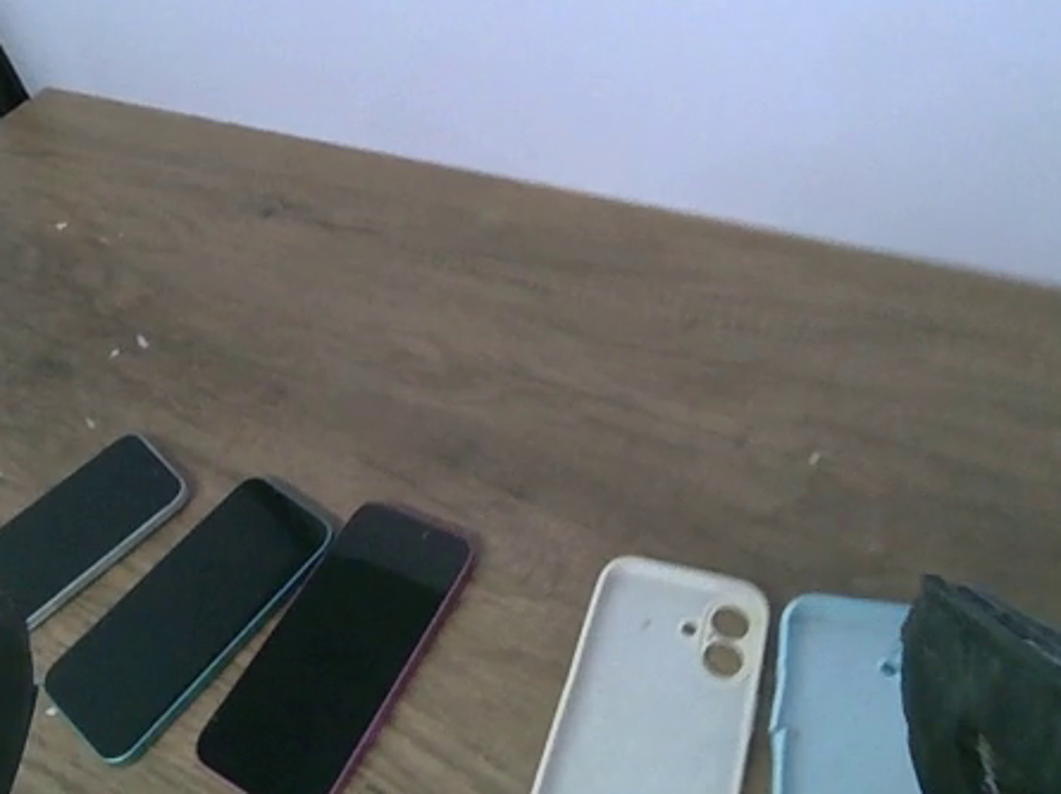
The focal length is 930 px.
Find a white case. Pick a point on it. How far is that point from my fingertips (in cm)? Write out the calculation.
Where the fingertips would meet: at (468, 638), depth ~ 9.5 cm
White case: at (640, 773), depth ~ 37.2 cm
Ahead = object depth - fingertip depth = 37.2 - 9.5 = 27.7 cm
Right of the fingertips ~ 7.4 cm
Down from the fingertips ~ 15.5 cm
Total distance = sqrt(ahead**2 + right**2 + down**2) = sqrt(27.7**2 + 7.4**2 + 15.5**2) = 32.6 cm
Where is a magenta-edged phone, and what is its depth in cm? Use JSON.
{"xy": [306, 706], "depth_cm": 41.4}
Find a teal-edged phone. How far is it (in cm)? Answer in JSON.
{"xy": [175, 630], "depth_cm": 45.2}
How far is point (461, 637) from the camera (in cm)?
43.2
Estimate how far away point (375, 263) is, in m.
0.645
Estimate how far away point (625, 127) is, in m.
0.604
